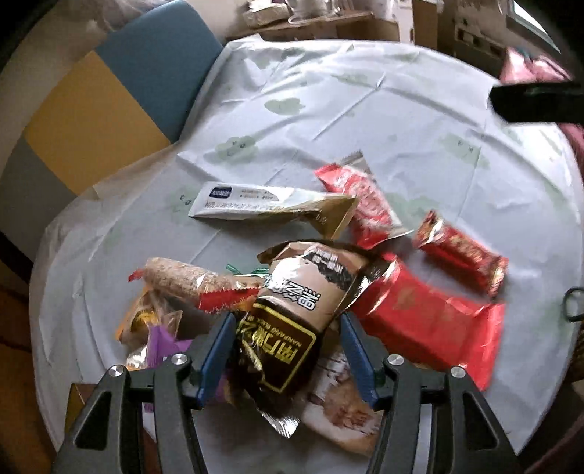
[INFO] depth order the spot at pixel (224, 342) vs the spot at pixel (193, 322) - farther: the spot at pixel (193, 322)
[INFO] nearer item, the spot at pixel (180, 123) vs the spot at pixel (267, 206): the spot at pixel (267, 206)
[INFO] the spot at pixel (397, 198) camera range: 18 cm
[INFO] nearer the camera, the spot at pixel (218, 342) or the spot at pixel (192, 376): the spot at pixel (192, 376)
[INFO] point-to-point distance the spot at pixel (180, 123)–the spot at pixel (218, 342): 82 cm
